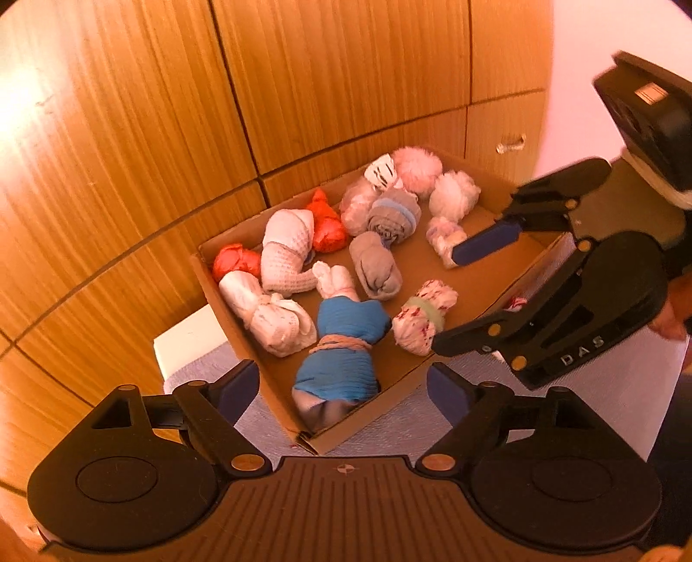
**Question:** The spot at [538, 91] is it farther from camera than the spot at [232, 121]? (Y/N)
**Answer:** Y

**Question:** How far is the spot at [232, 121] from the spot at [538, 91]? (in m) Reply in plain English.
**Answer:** I get 0.597 metres.

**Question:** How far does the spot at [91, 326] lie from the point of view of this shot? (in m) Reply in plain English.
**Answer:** It's 0.252 metres away.

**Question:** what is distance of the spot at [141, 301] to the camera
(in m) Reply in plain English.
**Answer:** 0.280 metres or so.

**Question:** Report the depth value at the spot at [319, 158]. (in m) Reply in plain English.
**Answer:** 0.321 metres or so.

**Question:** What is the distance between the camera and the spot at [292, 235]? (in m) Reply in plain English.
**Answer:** The depth is 0.283 metres.

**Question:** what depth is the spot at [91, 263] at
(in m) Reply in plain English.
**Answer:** Maybe 0.223 metres.

